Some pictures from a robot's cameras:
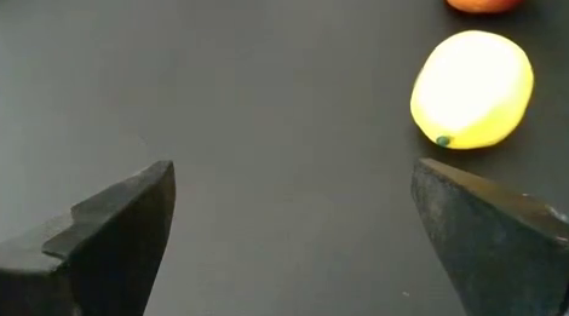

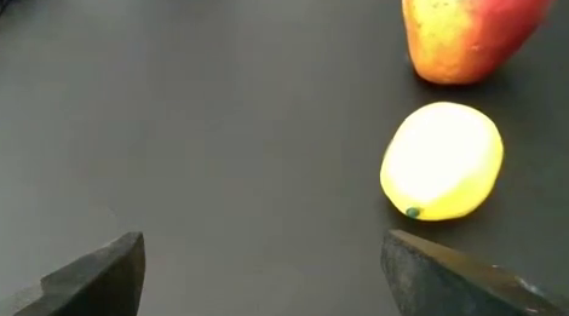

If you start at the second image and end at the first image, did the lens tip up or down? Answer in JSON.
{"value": "down"}

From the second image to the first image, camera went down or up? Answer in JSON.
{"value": "down"}

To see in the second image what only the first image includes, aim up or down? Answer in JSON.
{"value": "down"}

